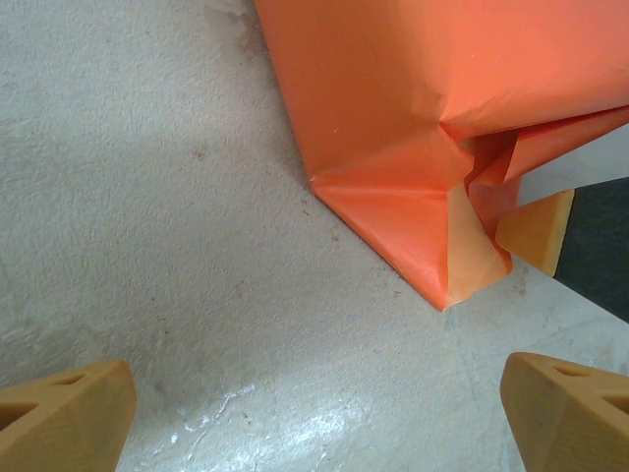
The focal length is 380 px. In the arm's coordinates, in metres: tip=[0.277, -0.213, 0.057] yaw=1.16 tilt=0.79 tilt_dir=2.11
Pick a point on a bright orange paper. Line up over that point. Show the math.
Bright orange paper: at (425, 103)
Spot straight below the gripper: (251, 352)
Error right in the image ≈ 0.014 m
Error up in the image ≈ 0.062 m
Image right, in the arm's axes = (cos(yaw), sin(yaw)) = (cos(1.16), sin(1.16)) = (0.399, 0.917)
Image up, in the arm's axes = (-sin(yaw), cos(yaw)) = (-0.917, 0.399)
Move = error right × image right + error up × image up = 0.014 × (0.399, 0.917) + 0.062 × (-0.917, 0.399) = (-0.051, 0.038) m
Target = tip + move = (0.277, -0.213) + (-0.051, 0.038) = (0.226, -0.175) m
Distance to move = √((-0.051)² + 0.038²) = 0.064 m
Lined up already (within 0.02 m)? 0.064 ≥ 0.02, so no
